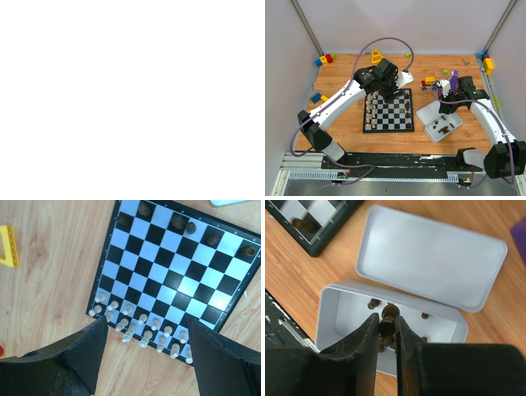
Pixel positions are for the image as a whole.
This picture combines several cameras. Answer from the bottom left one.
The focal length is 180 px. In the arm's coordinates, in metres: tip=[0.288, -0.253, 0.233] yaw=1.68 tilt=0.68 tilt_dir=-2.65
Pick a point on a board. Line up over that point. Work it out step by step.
Board: at (177, 278)
Where the gripper would land: (177, 282)
Error right in the image ≈ 0.000 m
Error up in the image ≈ 0.008 m
Image right, in the arm's axes = (cos(yaw), sin(yaw)) = (cos(1.68), sin(1.68)) = (-0.109, 0.994)
Image up, in the arm's axes = (-sin(yaw), cos(yaw)) = (-0.994, -0.109)
Move = error right * image right + error up * image up = 0.000 * (-0.109, 0.994) + 0.008 * (-0.994, -0.109) = (-0.008, -0.001) m
Target = tip + move = (0.288, -0.253) + (-0.008, -0.001) = (0.280, -0.254) m
Distance to move = sqrt((-0.008)^2 + (-0.001)^2) = 0.008 m
Lined up already (within 0.02 m)? 0.008 < 0.02, so yes
